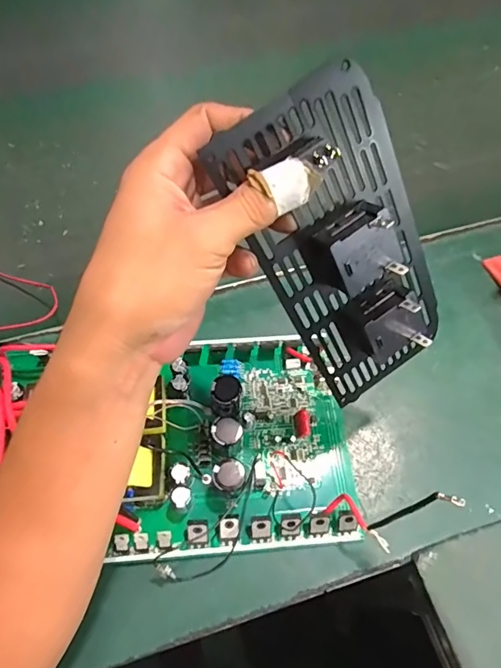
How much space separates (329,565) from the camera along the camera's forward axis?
0.333 metres

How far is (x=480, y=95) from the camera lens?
2.110 feet

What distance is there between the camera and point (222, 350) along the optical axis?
1.343ft

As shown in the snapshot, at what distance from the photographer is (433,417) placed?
387 millimetres

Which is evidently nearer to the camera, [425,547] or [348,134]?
[348,134]

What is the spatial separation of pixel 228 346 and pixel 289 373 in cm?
6.3

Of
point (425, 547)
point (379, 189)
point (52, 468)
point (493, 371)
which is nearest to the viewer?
point (52, 468)

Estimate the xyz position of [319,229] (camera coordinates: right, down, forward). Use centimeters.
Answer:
(3.7, -5.6, 23.1)

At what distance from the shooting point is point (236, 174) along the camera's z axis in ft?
0.660

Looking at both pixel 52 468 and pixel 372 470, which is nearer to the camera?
pixel 52 468

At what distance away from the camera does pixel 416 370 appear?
1.336 ft

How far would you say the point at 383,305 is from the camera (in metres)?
0.252

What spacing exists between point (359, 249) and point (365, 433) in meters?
0.210

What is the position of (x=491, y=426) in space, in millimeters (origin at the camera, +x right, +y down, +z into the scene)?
(211, 81, 380)

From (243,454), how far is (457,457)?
0.598ft

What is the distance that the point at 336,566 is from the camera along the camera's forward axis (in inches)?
13.08

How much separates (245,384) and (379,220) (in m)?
0.216

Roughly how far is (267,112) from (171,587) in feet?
1.064

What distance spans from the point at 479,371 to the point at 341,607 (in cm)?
64.6

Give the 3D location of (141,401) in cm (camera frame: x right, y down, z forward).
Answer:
(-5.6, 3.5, 22.2)

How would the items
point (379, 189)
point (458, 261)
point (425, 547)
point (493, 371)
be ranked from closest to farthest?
point (379, 189) < point (425, 547) < point (493, 371) < point (458, 261)

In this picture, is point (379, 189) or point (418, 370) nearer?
point (379, 189)

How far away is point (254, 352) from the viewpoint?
40.9cm
